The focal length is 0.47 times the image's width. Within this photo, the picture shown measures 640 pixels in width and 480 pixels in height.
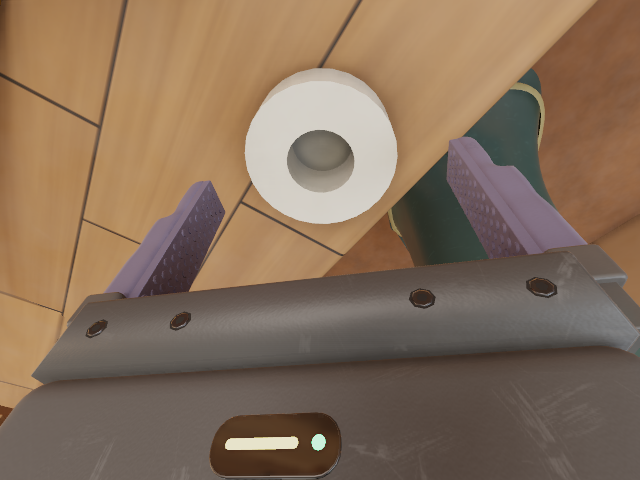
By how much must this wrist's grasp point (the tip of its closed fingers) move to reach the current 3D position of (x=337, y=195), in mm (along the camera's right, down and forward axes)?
(7, 4, 28)

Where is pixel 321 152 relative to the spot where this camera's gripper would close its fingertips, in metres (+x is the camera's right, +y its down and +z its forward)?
(-0.002, -0.024, 0.039)

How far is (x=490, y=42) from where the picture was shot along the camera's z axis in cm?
15.0

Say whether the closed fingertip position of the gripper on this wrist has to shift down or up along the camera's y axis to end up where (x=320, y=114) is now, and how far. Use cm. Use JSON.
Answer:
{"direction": "up", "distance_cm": 3.1}

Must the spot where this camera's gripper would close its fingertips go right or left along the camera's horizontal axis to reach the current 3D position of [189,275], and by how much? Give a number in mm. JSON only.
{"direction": "left", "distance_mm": 55}

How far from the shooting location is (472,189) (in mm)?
113

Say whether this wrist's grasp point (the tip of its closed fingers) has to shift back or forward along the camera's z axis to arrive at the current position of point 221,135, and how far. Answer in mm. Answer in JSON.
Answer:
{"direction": "forward", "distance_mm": 35}

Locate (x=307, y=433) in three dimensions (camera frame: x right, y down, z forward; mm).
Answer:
(-2, 27, 44)

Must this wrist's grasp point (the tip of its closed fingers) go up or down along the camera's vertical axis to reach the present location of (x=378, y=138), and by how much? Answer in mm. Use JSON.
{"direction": "up", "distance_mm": 21}

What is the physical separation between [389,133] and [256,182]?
75 millimetres

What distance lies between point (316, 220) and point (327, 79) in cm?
7.8

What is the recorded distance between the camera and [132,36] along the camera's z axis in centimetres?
15.4

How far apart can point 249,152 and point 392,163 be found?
7.5 cm

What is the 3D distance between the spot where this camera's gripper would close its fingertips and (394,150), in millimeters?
40

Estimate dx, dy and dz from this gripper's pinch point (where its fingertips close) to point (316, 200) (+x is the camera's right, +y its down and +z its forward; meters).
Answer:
(-0.005, 0.006, 0.030)

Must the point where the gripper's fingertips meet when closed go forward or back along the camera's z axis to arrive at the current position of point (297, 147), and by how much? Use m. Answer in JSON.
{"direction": "forward", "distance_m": 0.037}

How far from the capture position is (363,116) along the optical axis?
0.489 feet

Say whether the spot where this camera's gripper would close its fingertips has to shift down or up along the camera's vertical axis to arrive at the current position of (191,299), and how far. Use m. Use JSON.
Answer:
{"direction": "down", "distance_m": 0.043}

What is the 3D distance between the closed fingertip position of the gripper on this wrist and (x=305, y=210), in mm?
39

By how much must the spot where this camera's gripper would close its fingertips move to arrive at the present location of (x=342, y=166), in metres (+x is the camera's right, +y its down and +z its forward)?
(0.011, -0.016, 0.040)
